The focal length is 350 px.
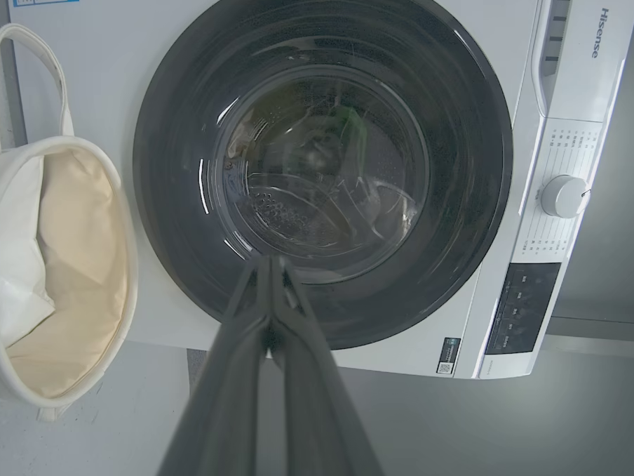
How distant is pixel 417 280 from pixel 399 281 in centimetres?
2.4

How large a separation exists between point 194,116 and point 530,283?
21.11 inches

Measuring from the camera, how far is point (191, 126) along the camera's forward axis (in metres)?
0.436

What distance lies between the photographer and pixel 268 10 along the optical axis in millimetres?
383

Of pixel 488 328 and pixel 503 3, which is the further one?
pixel 488 328

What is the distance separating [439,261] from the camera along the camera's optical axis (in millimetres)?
477

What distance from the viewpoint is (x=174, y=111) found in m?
0.418

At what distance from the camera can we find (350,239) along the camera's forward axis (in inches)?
19.99

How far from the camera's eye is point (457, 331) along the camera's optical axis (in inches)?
22.28

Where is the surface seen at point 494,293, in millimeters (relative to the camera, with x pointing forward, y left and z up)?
(545, -263, -84)

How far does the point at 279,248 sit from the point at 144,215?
19.5 cm

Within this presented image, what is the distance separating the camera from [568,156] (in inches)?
18.94

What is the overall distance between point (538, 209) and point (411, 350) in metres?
0.281

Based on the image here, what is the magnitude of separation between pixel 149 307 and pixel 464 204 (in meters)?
0.491

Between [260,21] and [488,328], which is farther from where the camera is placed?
[488,328]

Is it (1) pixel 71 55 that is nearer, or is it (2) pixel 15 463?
(1) pixel 71 55

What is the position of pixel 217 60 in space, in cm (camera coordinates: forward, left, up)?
(40.6, 12.3, 22.0)

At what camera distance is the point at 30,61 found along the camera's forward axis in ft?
1.315

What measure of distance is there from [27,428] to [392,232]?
0.795 m

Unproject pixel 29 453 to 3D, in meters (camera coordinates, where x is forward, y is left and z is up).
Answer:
(0.632, 0.587, -0.444)

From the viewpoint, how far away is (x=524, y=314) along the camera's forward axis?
55.9 centimetres
